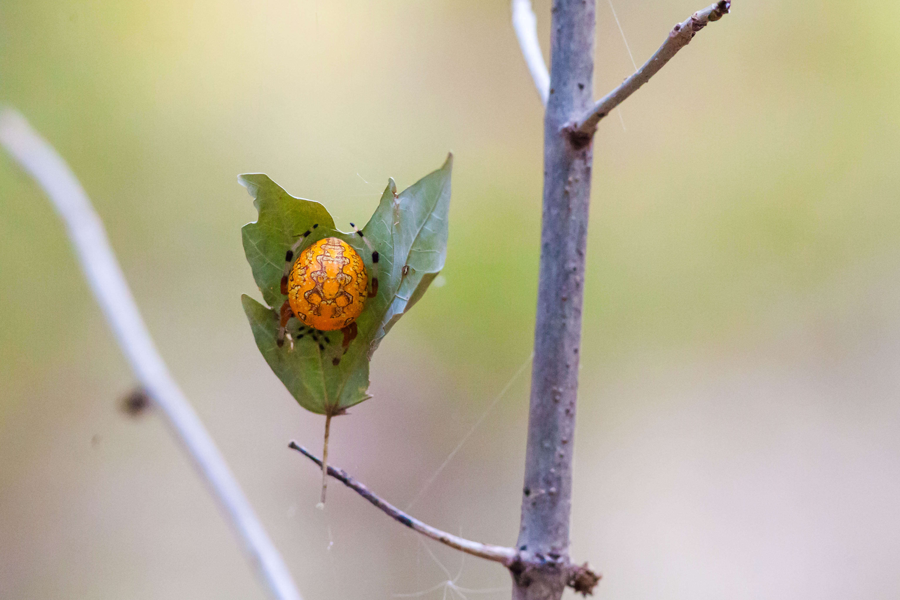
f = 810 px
- For this image, determine the depth of the twig located at 412,521. In inches, please. No need to be exact. Tell me briefly.
- About 5 inches.
- Tell me the distance from the camera to the green leaf. In inches, please. No need to be exact. Tell me briefly.
- 5 inches, roughly.
- I want to know how far the spider is from the camera. In inches, please. No need to be exact. Tell me briefly.
- Roughly 5 inches.
- What's the camera depth reading for point 285,236, in inches? No need to be exact. Tell me briefly.
- Around 5 inches.
- how far between point 549,488 and the twig located at 412,521
In inches, please. No need to be exact. Tell me briefly.
- About 1 inch, straight-line.
